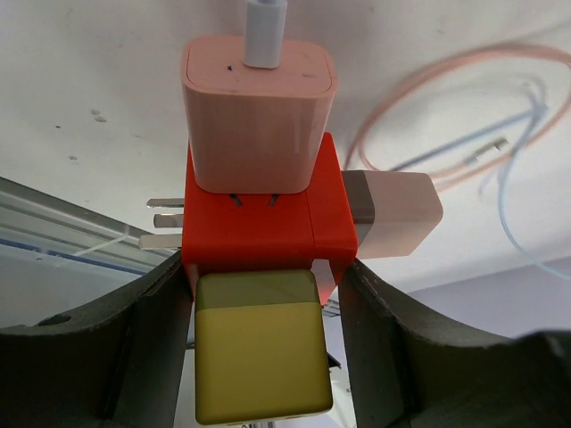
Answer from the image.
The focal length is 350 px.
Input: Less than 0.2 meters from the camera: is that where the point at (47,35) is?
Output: yes
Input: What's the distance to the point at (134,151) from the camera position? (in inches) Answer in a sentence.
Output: Seen from the camera, the point at (134,151) lies at a depth of 7.7 inches.
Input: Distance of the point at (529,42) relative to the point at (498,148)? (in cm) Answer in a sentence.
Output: The straight-line distance between the point at (498,148) and the point at (529,42) is 9.8 centimeters.
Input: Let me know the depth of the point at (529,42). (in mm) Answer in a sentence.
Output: Along the camera's viewing axis, the point at (529,42) is 162 millimeters out.
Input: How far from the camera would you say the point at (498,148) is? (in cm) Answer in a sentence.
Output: Along the camera's viewing axis, the point at (498,148) is 24.7 centimeters out.
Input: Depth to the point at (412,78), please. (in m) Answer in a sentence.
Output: The distance between the lens and the point at (412,78) is 0.174 meters.
